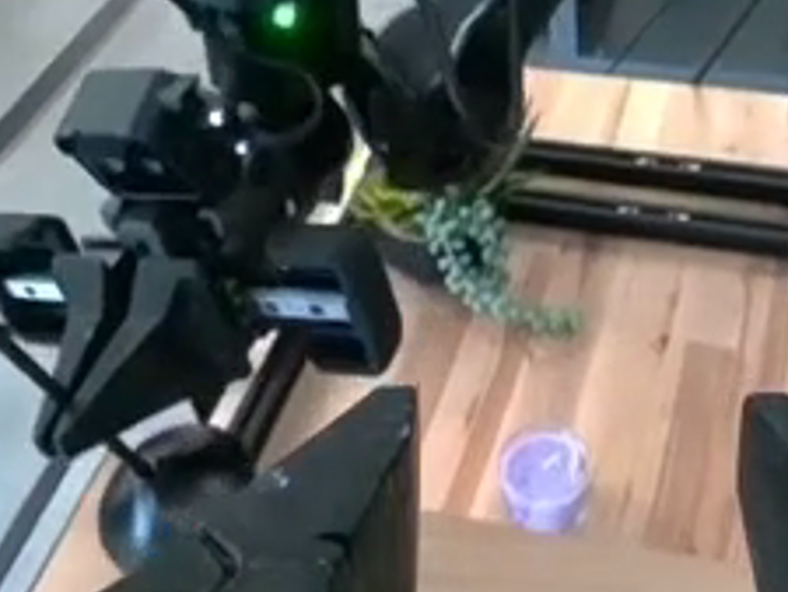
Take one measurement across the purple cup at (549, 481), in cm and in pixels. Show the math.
Real span ≈ 5.0 cm
Edges: (502, 481), (590, 481)
Span in pixels = 590 − 502 = 88 px
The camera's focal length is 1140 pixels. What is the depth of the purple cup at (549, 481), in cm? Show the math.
Distance = focal length × real span / span in pixels = 1140 × 5.0 / 88 = 64.8 cm
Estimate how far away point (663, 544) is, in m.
0.64
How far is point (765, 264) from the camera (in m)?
0.79
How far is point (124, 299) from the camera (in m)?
0.43
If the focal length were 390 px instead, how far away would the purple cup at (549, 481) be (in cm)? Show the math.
Distance = focal length × real span / span in pixels = 390 × 5.0 / 88 = 22.2 cm
